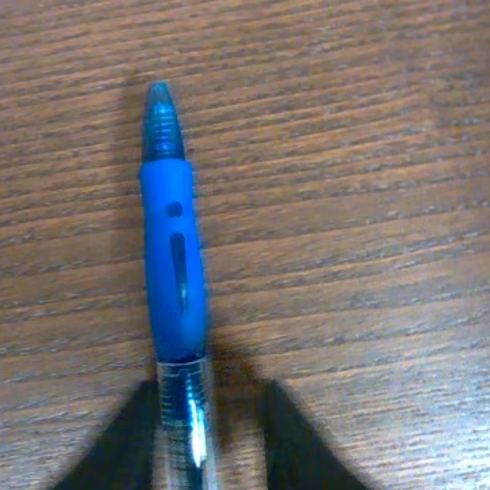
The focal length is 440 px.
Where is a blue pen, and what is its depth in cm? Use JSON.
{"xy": [173, 247], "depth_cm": 8.8}
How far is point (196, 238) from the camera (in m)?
0.09
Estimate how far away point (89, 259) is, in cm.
10.1
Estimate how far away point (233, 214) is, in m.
0.10
